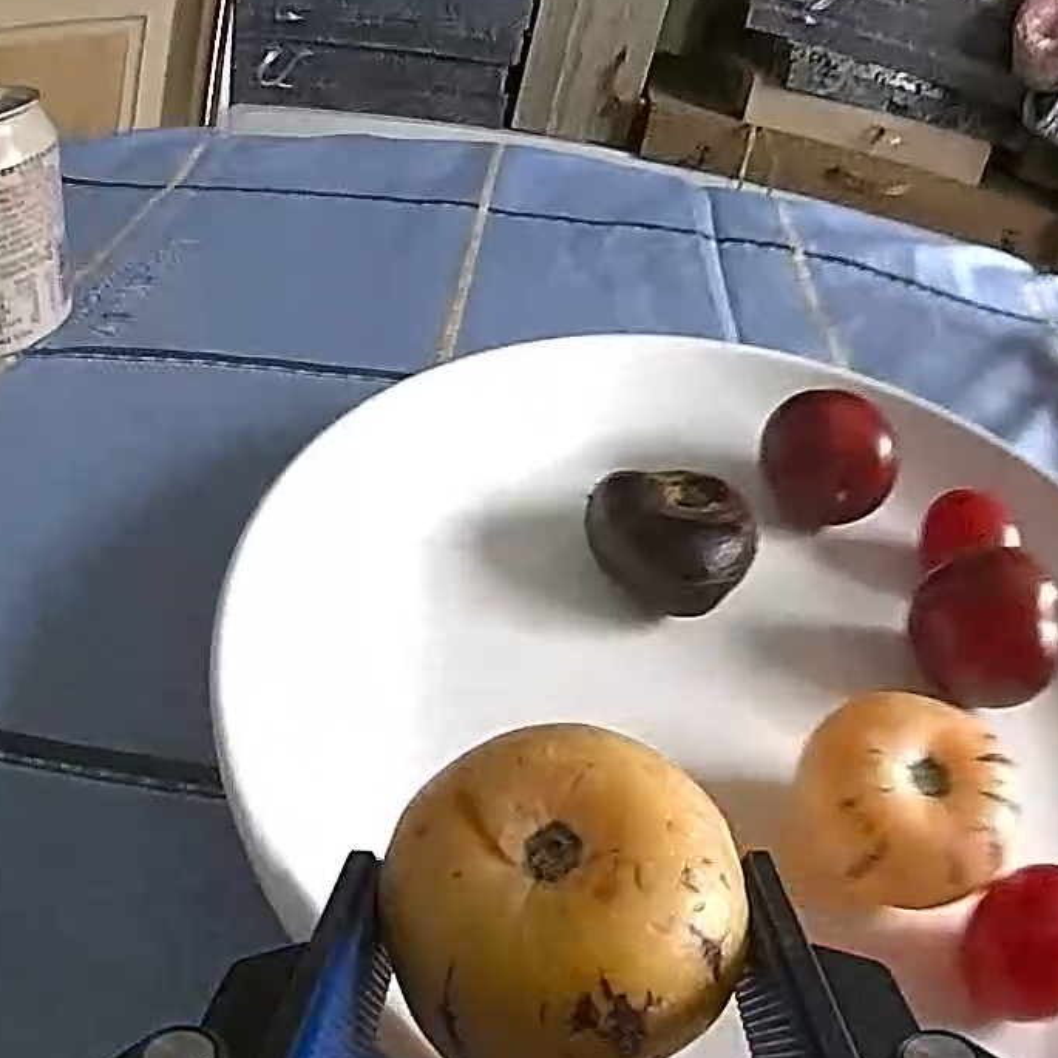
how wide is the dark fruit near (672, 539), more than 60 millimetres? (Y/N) N
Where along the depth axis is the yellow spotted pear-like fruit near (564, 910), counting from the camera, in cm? 9.7 centimetres
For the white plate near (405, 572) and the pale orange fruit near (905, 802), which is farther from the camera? the white plate
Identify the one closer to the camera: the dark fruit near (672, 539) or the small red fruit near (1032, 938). the small red fruit
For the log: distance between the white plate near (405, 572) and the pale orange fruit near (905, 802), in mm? 123 millimetres
